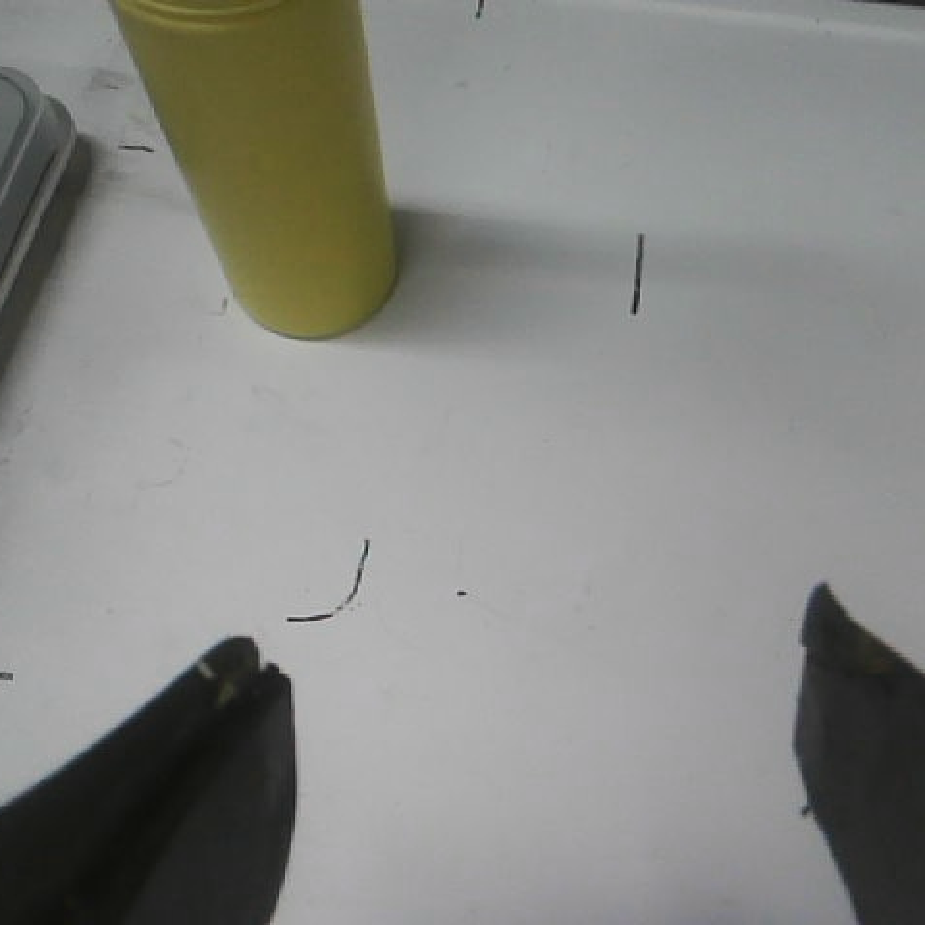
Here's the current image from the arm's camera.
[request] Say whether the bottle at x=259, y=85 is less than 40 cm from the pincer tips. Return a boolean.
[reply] true
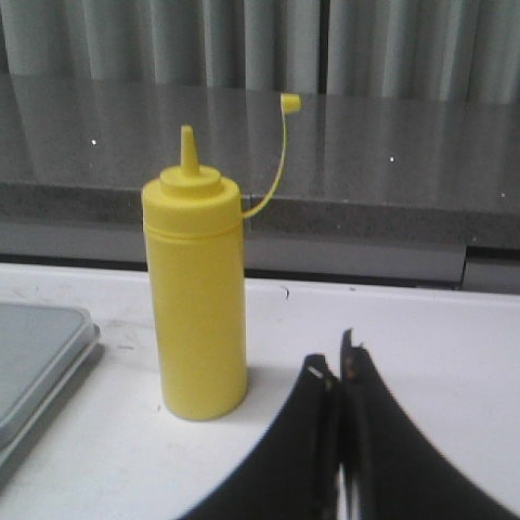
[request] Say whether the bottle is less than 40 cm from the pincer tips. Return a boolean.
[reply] true
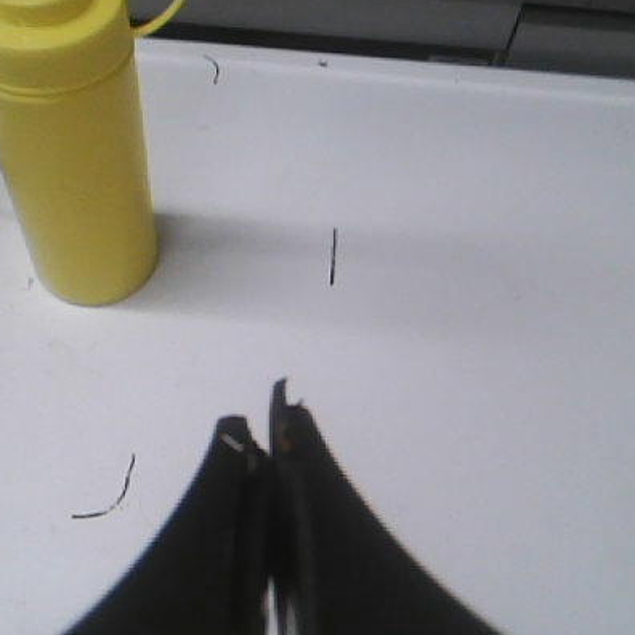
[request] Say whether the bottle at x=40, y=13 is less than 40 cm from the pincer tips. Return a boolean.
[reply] true
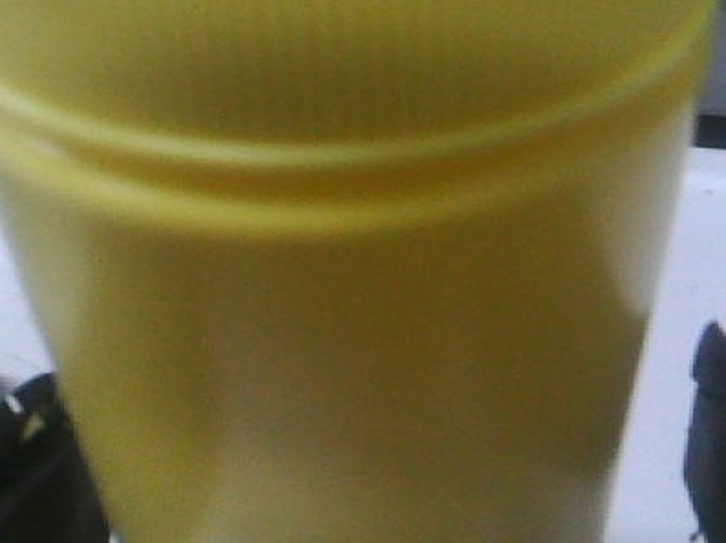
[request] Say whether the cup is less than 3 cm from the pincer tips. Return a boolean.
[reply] false
